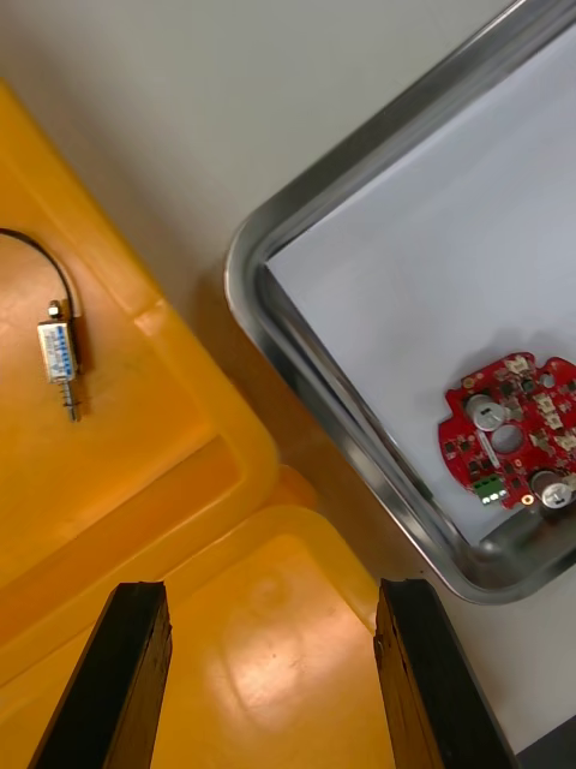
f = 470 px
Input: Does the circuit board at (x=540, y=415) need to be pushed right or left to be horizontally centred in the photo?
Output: left
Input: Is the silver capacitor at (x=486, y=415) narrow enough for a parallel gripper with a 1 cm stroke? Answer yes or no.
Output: no
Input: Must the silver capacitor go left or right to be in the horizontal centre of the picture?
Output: left
